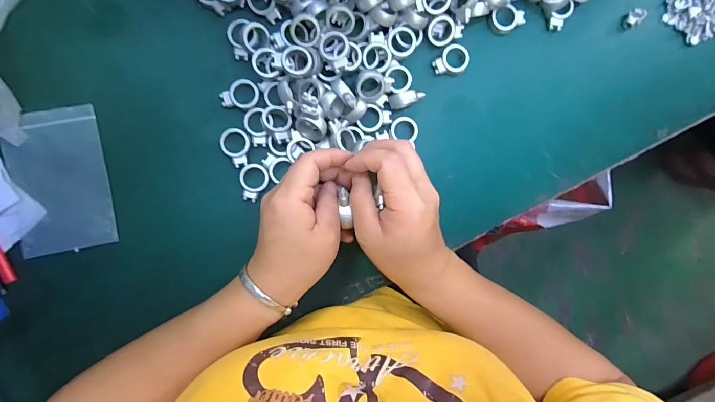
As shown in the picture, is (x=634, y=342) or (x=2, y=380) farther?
(x=634, y=342)

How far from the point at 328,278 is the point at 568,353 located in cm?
21.3

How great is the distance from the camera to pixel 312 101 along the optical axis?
303 millimetres

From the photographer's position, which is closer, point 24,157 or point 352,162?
point 352,162

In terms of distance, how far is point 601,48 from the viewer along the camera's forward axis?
366 mm

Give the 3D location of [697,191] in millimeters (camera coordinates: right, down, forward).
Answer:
(1024, -30, 1091)

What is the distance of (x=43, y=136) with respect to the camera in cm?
32.1

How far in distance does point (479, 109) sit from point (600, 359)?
24.1 cm

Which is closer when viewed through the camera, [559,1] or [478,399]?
[478,399]

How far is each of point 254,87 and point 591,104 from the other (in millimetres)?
336

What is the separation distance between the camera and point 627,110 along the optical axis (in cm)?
37.2

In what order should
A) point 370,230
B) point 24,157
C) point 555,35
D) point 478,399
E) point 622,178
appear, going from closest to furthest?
point 478,399, point 370,230, point 24,157, point 555,35, point 622,178

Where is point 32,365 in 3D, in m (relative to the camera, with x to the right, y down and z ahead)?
(-0.298, 0.151, 0.333)

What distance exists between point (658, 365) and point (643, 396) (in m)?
1.118

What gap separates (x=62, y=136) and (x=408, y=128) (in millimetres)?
313

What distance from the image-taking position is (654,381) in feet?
3.507

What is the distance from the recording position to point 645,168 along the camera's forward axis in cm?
107.6

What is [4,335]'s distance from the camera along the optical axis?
325mm

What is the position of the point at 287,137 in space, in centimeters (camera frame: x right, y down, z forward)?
(-6.2, -5.6, 32.1)

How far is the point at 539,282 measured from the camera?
41.03 inches

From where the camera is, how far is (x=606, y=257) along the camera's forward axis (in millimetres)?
1068

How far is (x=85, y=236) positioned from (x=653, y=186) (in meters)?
1.344

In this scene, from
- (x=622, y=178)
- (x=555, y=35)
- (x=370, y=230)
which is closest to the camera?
(x=370, y=230)
